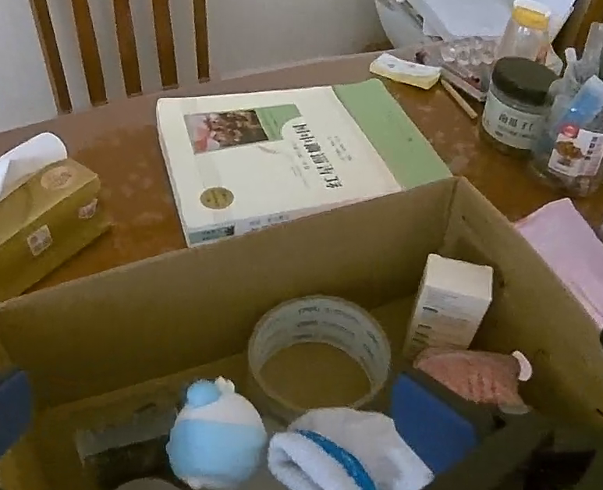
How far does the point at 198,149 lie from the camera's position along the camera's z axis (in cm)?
49.6

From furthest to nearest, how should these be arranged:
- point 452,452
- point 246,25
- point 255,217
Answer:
point 246,25, point 255,217, point 452,452

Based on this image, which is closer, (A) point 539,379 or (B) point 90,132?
(A) point 539,379

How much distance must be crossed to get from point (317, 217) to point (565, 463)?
241 mm

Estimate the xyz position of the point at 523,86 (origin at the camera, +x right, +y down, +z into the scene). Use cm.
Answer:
(21.4, -14.5, 50.5)

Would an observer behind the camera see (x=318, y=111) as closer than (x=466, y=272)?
No

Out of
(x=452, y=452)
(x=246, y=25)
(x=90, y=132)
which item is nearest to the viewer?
(x=452, y=452)

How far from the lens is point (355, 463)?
0.228 m

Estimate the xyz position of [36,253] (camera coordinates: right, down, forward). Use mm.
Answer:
(-194, 7, 394)

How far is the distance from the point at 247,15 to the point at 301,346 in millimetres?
1088

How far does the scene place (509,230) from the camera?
0.319 m

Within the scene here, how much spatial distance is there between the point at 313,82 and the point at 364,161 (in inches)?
7.03

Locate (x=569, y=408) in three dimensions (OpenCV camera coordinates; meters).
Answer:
(0.158, 0.093, 0.302)

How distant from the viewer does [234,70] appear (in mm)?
1360

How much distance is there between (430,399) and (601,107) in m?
0.434

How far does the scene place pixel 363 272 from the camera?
0.368 m

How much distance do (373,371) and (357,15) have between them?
4.043 ft

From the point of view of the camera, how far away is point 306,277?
1.134 ft

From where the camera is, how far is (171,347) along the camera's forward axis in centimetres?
33.7

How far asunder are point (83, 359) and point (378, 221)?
18.9cm

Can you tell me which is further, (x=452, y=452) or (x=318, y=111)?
(x=318, y=111)

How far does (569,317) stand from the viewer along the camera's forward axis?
0.288 meters

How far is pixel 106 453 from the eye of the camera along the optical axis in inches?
10.80
